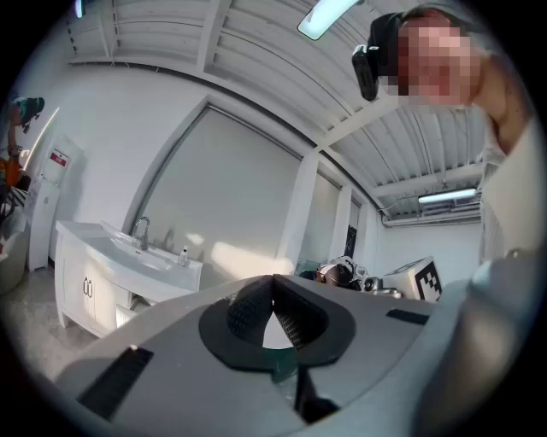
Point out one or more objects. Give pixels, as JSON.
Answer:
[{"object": "vanity", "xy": [102, 265]}]

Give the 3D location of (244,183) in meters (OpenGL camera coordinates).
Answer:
(-0.311, 0.367, -1.396)

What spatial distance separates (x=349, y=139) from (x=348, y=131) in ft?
1.08

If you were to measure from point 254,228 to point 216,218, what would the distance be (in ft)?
1.34

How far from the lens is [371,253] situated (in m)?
2.24

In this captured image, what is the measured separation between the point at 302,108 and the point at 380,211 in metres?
3.03

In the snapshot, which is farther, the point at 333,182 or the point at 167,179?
the point at 333,182

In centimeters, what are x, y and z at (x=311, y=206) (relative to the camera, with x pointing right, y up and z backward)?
(57.8, 14.2, -183.0)

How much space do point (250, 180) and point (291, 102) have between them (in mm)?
1170

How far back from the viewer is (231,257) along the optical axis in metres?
1.24

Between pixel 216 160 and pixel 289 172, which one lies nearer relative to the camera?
pixel 216 160

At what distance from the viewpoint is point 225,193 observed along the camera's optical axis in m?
1.29

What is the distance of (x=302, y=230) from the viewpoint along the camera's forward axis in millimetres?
1503

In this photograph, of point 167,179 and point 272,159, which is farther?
point 272,159

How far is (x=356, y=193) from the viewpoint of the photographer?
7.239ft

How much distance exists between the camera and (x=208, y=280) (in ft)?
3.62

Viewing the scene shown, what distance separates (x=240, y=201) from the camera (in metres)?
1.35

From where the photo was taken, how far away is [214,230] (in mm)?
1198
